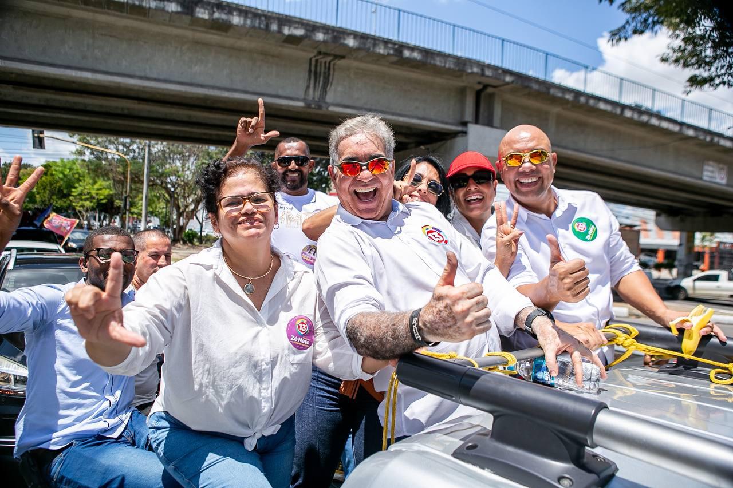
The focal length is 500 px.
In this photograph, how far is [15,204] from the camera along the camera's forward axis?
215cm

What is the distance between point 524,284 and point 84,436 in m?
2.17

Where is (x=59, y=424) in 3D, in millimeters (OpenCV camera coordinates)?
(-1412, 829, 2309)

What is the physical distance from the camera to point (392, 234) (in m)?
2.13

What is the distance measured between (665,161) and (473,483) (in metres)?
18.3

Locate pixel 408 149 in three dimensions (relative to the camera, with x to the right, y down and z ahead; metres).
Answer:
(1.19, -2.73, 14.45)

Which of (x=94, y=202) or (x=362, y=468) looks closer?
(x=362, y=468)

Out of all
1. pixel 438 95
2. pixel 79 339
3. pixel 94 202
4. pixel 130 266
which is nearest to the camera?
pixel 79 339

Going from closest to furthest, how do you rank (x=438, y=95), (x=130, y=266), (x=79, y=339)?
(x=79, y=339)
(x=130, y=266)
(x=438, y=95)

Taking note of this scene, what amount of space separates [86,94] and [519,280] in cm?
1026

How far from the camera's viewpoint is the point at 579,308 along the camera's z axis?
258cm

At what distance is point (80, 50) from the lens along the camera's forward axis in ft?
28.1

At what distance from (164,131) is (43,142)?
590 centimetres

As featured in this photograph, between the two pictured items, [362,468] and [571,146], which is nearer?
[362,468]

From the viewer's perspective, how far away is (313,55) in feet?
33.7

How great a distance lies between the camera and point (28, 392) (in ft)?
7.86

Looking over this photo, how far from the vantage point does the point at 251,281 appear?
83.7 inches

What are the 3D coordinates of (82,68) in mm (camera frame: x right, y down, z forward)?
(-4873, -3003, 8609)

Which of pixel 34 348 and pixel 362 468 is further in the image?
pixel 34 348

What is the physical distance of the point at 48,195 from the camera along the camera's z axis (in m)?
51.3

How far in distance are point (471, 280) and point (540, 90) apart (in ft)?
38.2

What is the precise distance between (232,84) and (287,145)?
266 inches

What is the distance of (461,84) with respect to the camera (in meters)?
12.2
